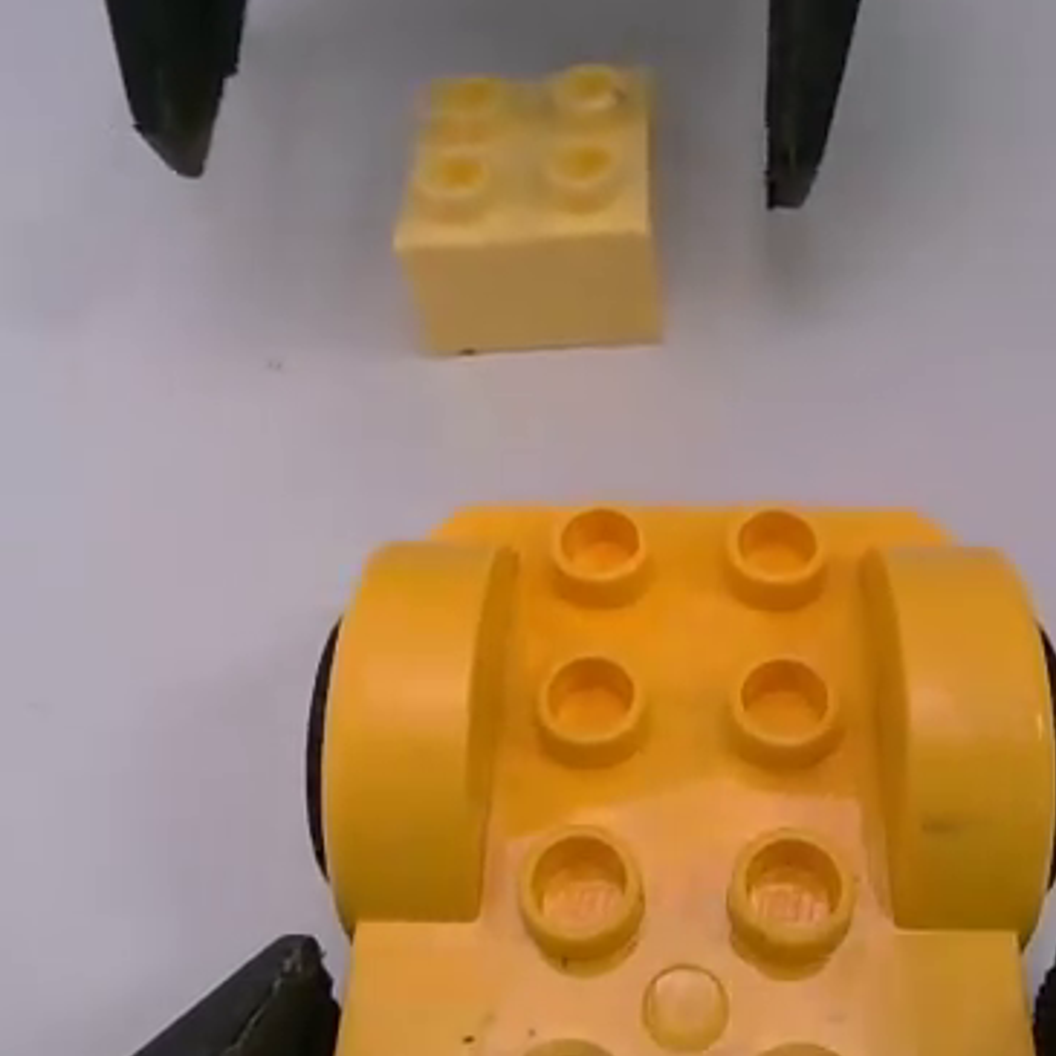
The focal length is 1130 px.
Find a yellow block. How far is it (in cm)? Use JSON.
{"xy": [528, 253], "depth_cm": 14.3}
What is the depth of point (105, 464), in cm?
15.2
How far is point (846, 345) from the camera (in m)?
0.153
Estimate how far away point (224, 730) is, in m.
0.128
